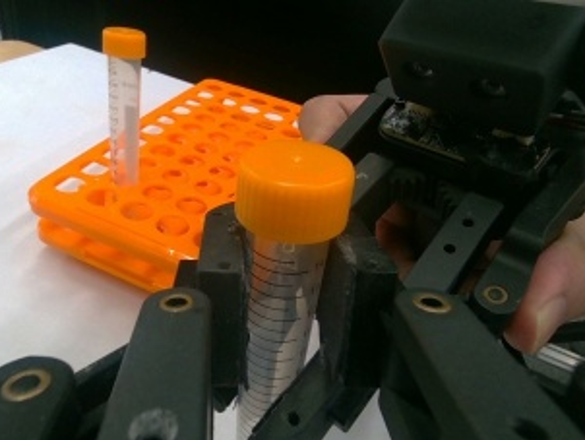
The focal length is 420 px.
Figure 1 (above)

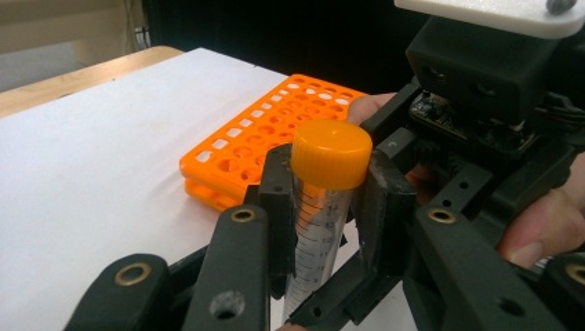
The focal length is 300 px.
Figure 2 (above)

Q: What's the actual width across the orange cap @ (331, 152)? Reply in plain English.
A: To fit around the orange cap @ (331, 152), the fingers should spread 2.3 cm.
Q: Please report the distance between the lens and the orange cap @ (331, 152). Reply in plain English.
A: Seen from the camera, the orange cap @ (331, 152) lies at a depth of 8.3 cm.
